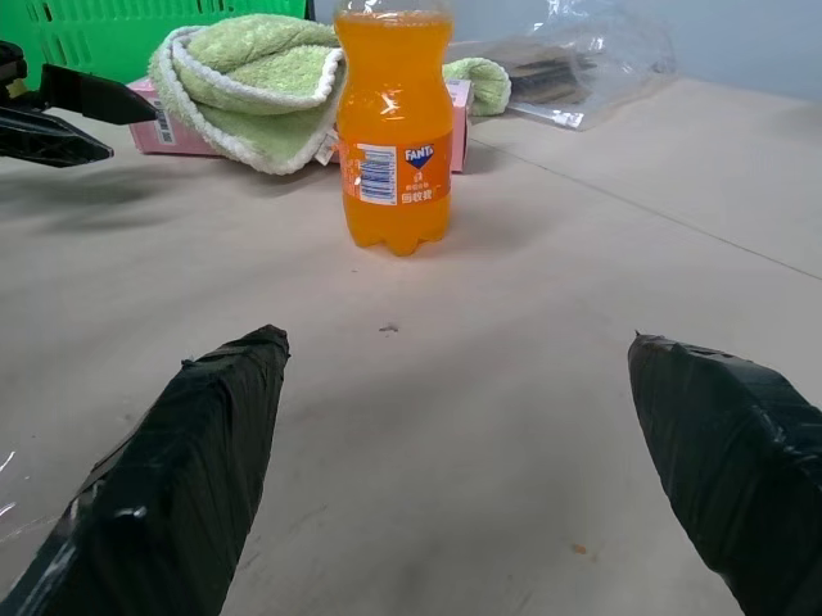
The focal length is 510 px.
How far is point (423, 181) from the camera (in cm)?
25.6
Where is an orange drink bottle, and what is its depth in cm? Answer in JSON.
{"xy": [394, 118], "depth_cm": 23.9}
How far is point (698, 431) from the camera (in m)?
0.076
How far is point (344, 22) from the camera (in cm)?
22.9
